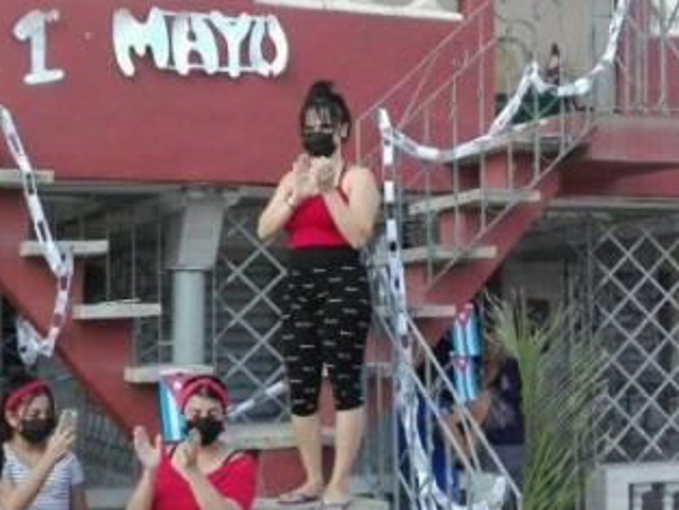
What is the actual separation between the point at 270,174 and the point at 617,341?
114 inches

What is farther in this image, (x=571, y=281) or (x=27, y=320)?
(x=571, y=281)

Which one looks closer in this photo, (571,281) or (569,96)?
(569,96)

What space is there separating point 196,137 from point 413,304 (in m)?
1.29

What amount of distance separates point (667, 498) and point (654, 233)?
5.38ft

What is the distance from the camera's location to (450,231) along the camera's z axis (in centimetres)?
630

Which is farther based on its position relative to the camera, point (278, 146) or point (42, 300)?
point (278, 146)

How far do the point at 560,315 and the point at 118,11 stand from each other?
9.70 ft

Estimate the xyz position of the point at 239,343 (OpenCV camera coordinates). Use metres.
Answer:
(-0.66, 0.58, 8.59)

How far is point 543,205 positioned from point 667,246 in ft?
7.72

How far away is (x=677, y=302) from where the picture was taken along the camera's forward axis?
27.5 feet

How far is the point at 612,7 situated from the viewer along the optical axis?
688 cm

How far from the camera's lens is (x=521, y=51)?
26.6 feet

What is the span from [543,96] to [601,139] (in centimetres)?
71

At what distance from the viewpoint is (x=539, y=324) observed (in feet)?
29.5

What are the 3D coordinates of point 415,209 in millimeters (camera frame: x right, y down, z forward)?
(362, -219, 6422)

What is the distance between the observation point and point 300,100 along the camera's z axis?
6370mm

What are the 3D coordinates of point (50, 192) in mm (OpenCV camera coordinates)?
(-1475, -323, 6621)

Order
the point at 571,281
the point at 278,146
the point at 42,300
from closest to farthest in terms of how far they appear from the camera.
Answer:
the point at 42,300 < the point at 278,146 < the point at 571,281

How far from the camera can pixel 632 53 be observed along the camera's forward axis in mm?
7003

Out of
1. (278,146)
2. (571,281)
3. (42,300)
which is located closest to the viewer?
(42,300)

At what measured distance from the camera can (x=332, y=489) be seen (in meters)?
5.06

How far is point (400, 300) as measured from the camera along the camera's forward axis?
17.9ft
